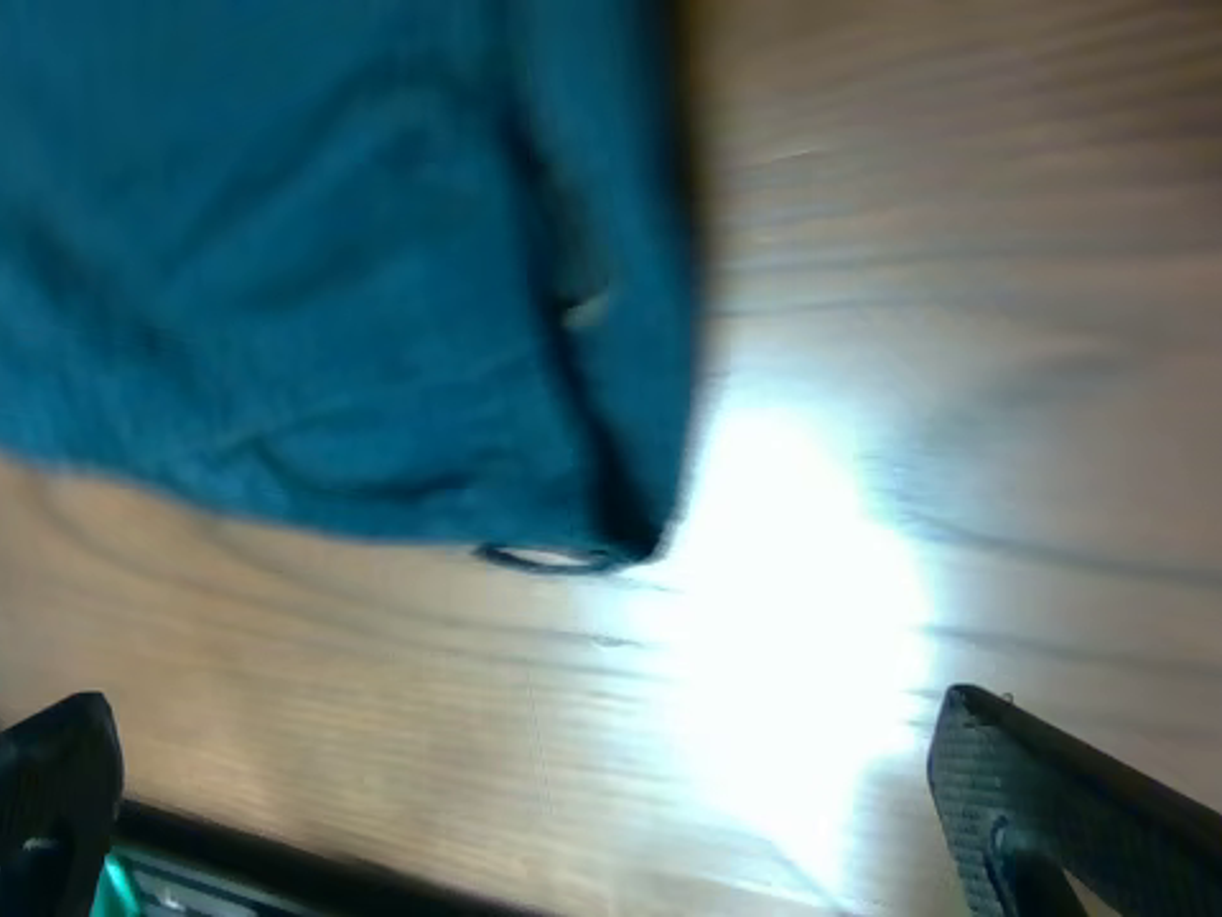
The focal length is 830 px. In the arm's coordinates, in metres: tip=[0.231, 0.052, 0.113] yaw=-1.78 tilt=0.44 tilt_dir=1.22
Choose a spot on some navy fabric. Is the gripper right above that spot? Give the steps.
Navy fabric: at (235, 250)
Where the gripper would land: (740, 426)
Error right in the image ≈ -0.153 m
Error up in the image ≈ 0.034 m
Image right, in the arm's axes = (cos(yaw), sin(yaw)) = (cos(-1.78), sin(-1.78)) = (-0.208, -0.978)
Image up, in the arm's axes = (-sin(yaw), cos(yaw)) = (0.978, -0.208)
Move = error right × image right + error up × image up = -0.153 × (-0.208, -0.978) + 0.034 × (0.978, -0.208) = (0.065, 0.143) m
New position = tip + move = (0.231, 0.052) + (0.065, 0.143) = (0.296, 0.195) m
Length of the move = √(0.065² + 0.143²) = 0.157 m
Lined up (within 0.02 m)? 0.157 ≥ 0.02, so no
